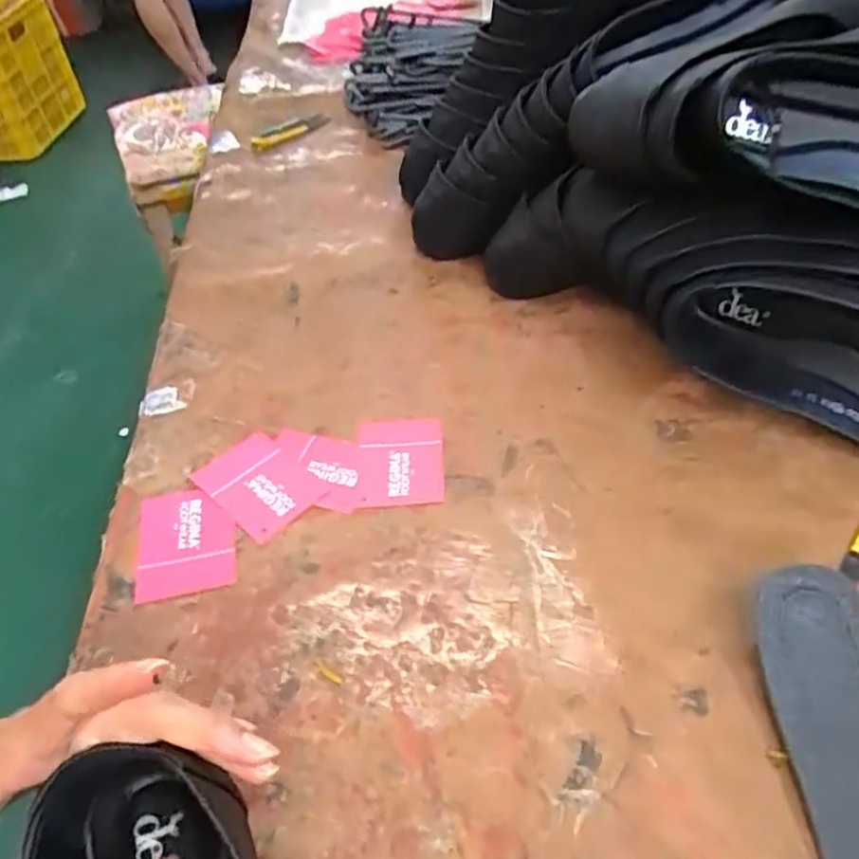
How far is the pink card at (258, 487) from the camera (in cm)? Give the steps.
Endpoints: (224, 451), (295, 518)
Physical size: about 6.2 cm
Size in the image = sqrt((295 - 224)^2 + (518 - 451)^2) = 98 px
Focal length: about 710 px
Distance = focal length * physical size / size in the image = 710 * 6.2 / 98 = 44.9 cm
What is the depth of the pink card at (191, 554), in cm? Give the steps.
Endpoints: (184, 491), (184, 595)
Physical size: about 6.2 cm
Size in the image = 595 - 491 = 104 px
Distance = focal length * physical size / size in the image = 710 * 6.2 / 104 = 42.3 cm
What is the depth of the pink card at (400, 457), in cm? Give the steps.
Endpoints: (399, 419), (399, 506)
Physical size: about 5.6 cm
Size in the image = 506 - 419 = 87 px
Distance = focal length * physical size / size in the image = 710 * 5.6 / 87 = 45.7 cm
